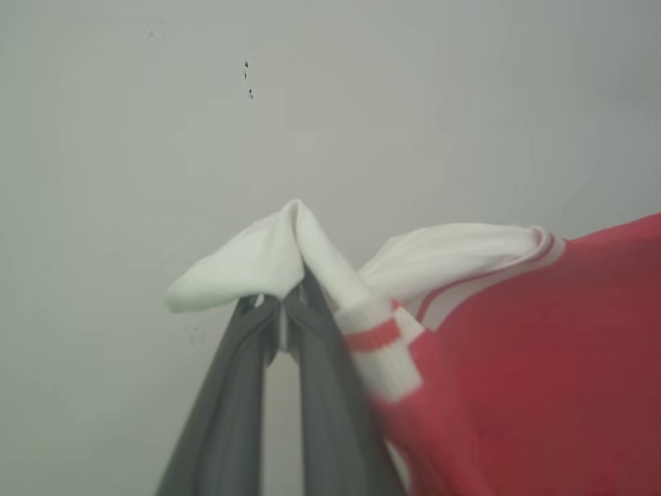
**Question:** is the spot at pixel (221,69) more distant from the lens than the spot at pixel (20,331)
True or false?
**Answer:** True

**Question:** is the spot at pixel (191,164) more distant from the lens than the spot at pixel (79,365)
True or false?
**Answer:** True

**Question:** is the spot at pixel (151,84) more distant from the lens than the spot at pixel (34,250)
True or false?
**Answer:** True

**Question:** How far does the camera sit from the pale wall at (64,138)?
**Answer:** I'd say 339 mm.

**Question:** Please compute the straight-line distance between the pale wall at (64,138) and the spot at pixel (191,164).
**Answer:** Approximately 140 mm.

